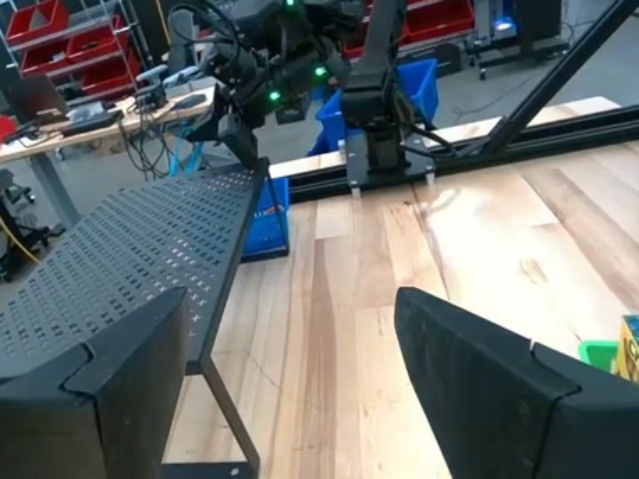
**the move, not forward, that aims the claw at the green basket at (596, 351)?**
right 8.3 in, then down 4.6 in

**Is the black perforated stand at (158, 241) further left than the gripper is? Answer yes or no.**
yes

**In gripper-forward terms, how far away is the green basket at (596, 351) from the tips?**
approximately 5.9 in

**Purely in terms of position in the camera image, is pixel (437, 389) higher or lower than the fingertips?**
lower

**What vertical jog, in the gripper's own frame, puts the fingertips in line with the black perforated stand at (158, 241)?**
down 3.8 in

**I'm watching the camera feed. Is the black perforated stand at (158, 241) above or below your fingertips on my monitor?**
above

